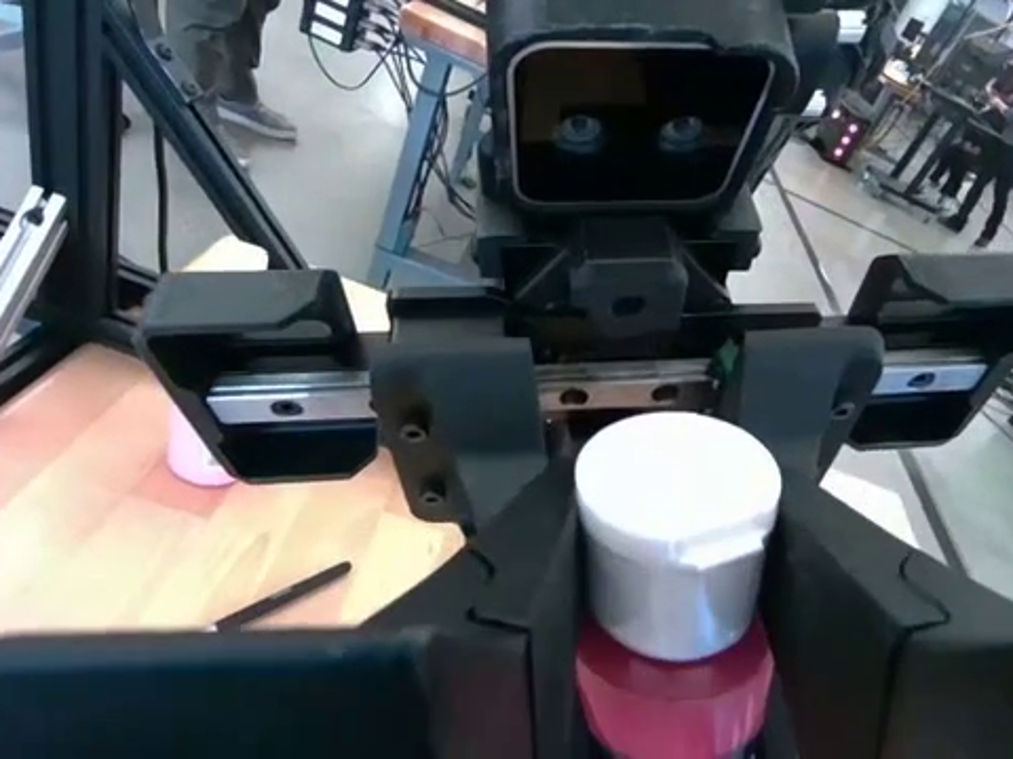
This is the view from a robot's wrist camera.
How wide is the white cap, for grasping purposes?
Around 1.0 inches.

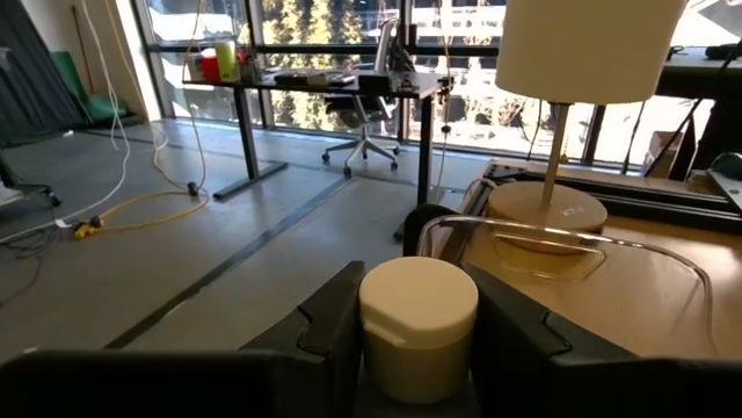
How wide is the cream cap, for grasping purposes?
Around 1.0 inches.

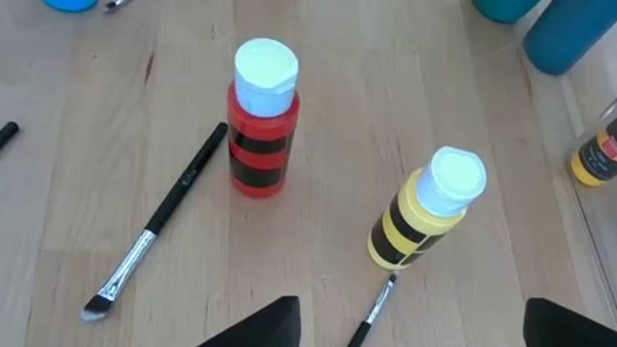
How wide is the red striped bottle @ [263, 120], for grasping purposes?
Around 1.3 inches.

